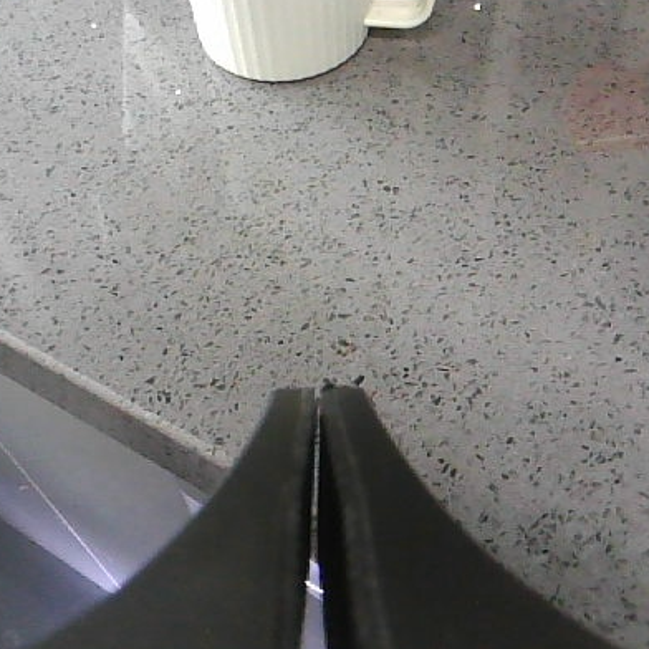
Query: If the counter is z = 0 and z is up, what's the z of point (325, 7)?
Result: It's 3cm up.
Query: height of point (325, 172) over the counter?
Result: Its height is 0cm.
